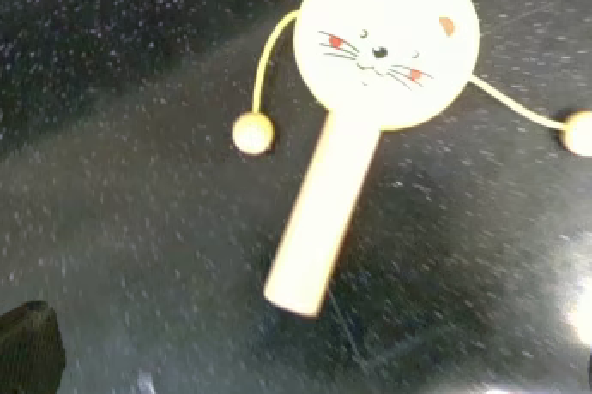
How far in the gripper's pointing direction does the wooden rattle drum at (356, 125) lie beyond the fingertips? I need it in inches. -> About 2.4in.
